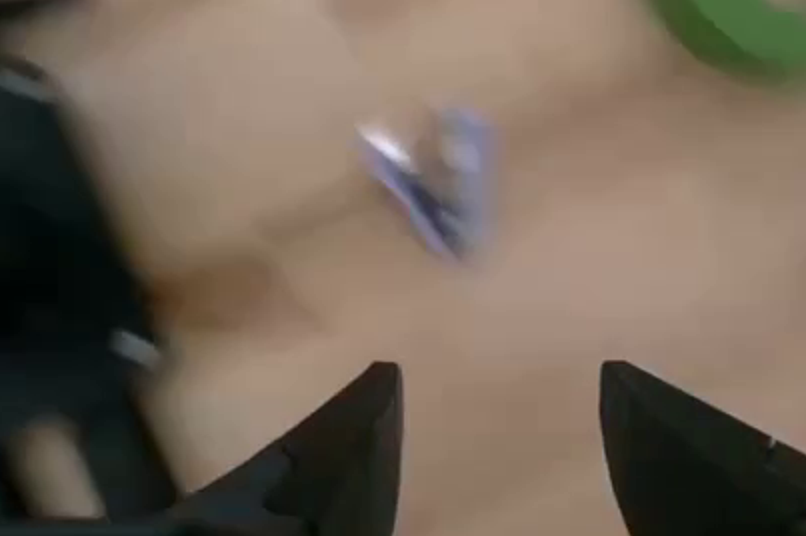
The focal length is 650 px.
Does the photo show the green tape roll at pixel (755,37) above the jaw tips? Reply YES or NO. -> YES
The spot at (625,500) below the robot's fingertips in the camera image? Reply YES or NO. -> YES
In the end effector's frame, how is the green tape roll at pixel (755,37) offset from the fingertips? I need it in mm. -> 111 millimetres right / 60 millimetres up / 177 millimetres forward
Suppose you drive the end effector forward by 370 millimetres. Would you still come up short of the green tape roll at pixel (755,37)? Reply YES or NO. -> NO
